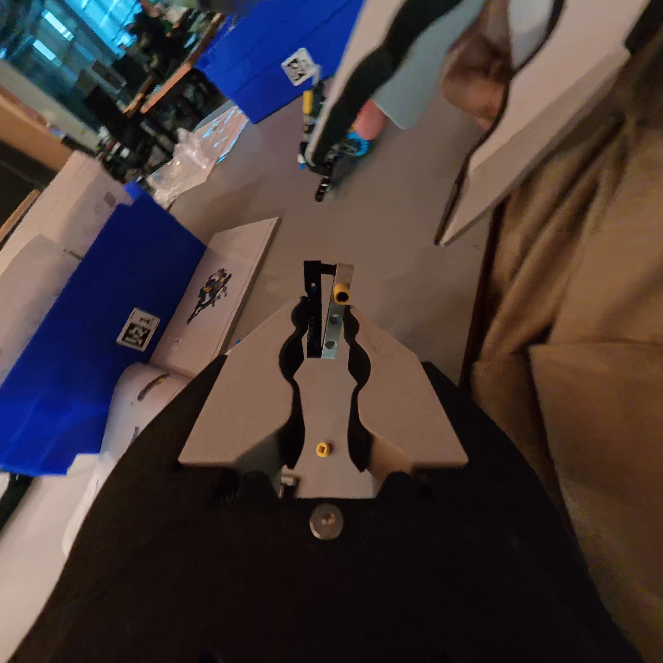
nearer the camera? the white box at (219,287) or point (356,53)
point (356,53)
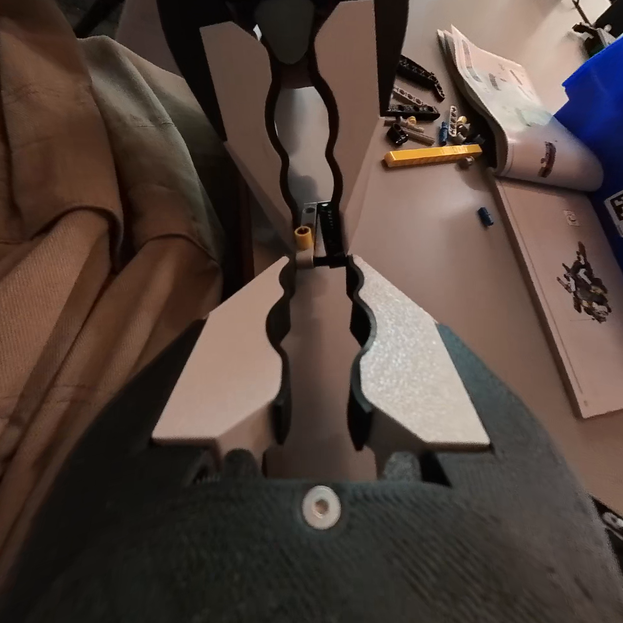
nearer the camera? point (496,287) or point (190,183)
point (190,183)
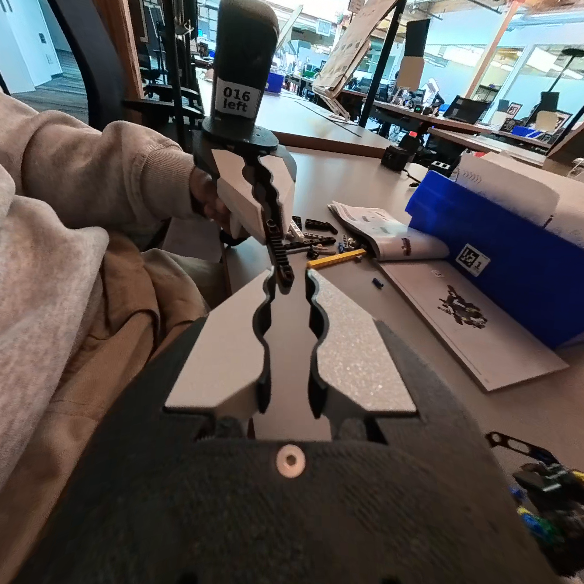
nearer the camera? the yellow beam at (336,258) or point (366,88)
yellow beam at (336,258)
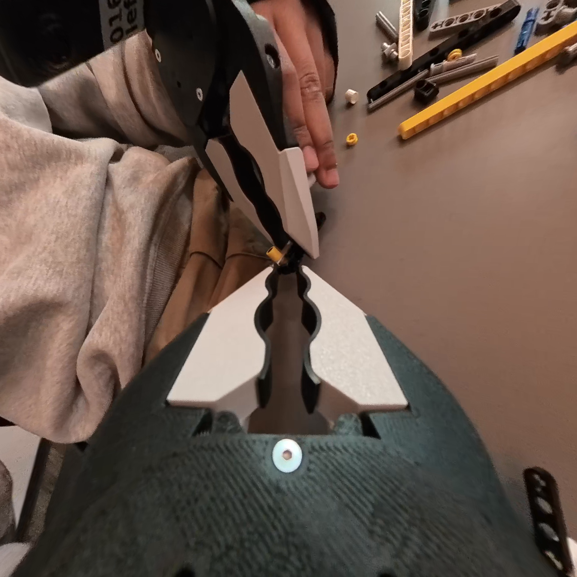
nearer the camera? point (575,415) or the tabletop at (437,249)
point (575,415)
